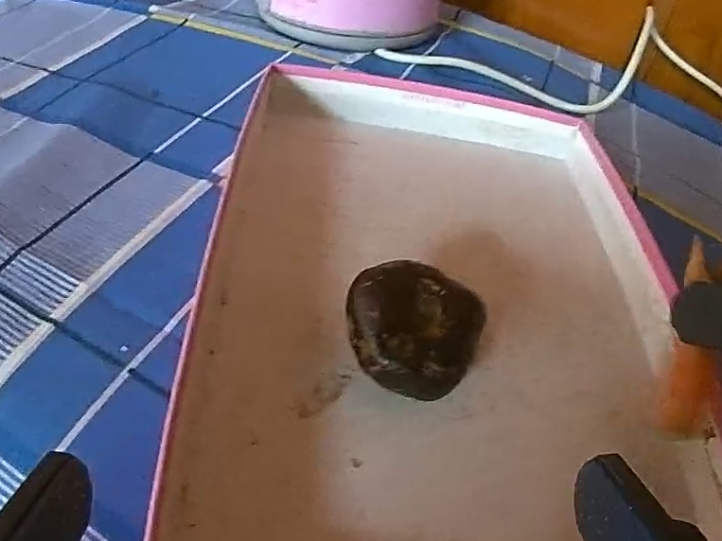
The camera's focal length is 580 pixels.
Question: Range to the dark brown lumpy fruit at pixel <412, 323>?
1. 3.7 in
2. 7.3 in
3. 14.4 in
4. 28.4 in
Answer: 2

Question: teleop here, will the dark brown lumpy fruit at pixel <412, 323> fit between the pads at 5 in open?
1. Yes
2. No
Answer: 1

